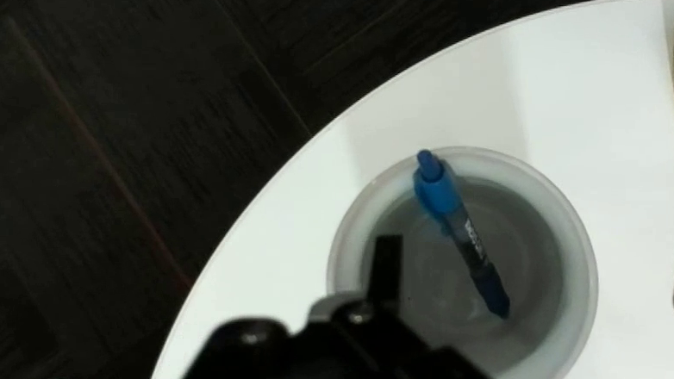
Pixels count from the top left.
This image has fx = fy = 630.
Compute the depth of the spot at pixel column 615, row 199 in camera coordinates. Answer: 12.0 inches.
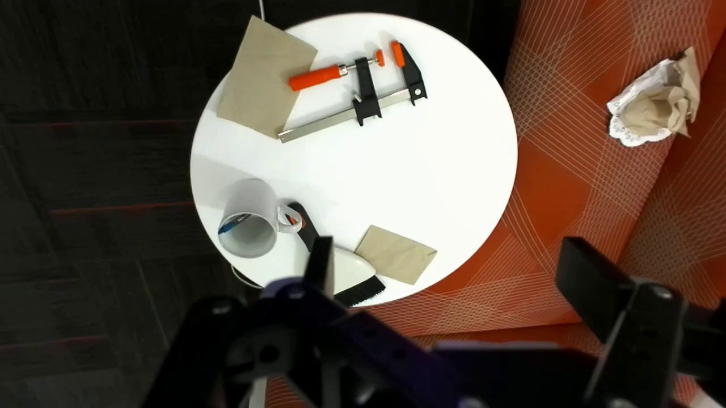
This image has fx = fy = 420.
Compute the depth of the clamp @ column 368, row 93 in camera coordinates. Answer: 26.4 inches.
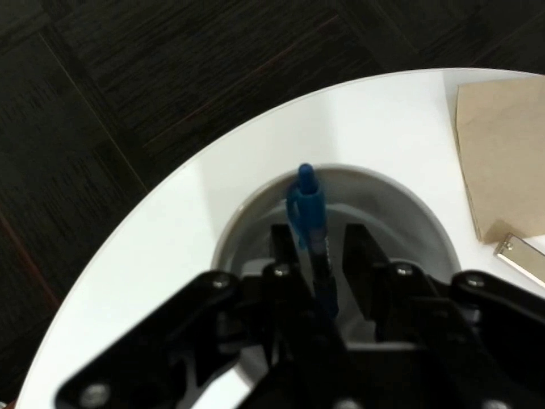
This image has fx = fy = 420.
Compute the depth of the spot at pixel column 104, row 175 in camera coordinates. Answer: 37.1 inches.
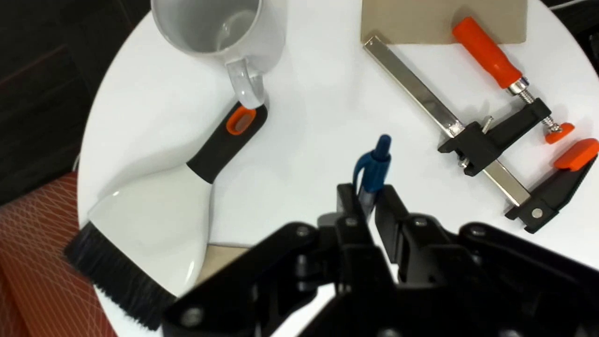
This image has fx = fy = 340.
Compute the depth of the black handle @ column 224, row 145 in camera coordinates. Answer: 14.0 inches.
